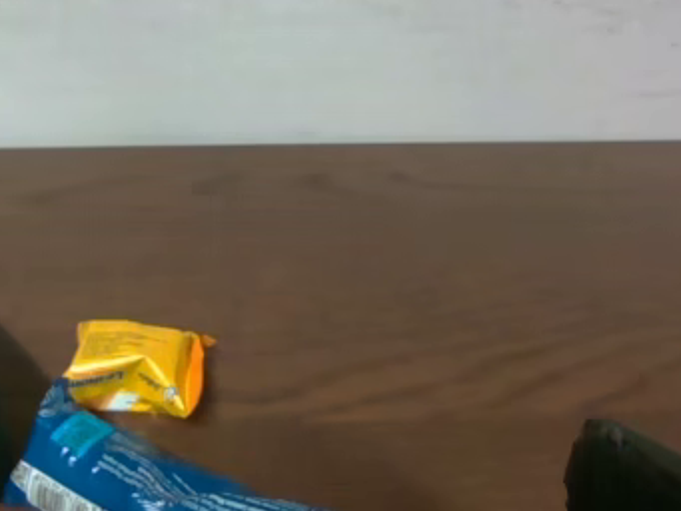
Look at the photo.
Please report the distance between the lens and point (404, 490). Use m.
Approximately 0.294 m
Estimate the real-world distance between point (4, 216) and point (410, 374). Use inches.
Approximately 12.6 in
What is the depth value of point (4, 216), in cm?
Approximately 46.0 cm
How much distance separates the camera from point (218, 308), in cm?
Approximately 38.9 cm
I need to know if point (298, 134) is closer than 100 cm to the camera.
Yep
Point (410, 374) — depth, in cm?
Approximately 35.6 cm
